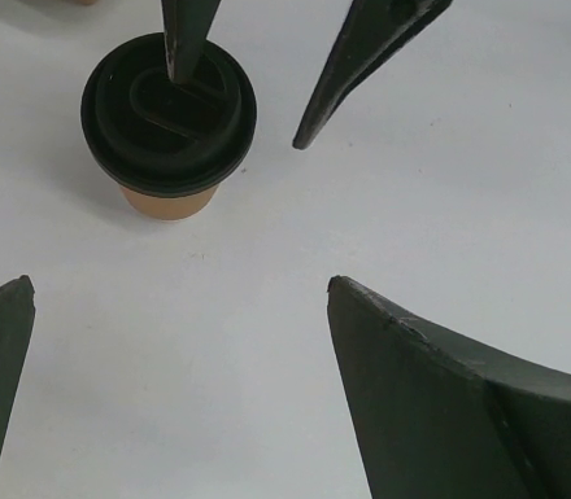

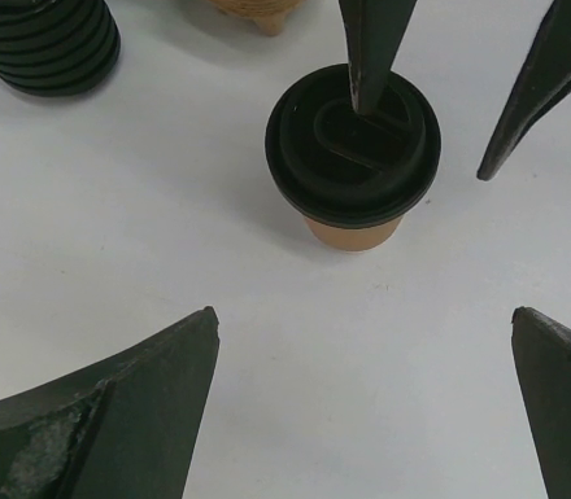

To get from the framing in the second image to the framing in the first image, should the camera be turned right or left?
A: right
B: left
A
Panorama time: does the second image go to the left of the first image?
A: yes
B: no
A
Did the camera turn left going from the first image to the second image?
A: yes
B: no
A
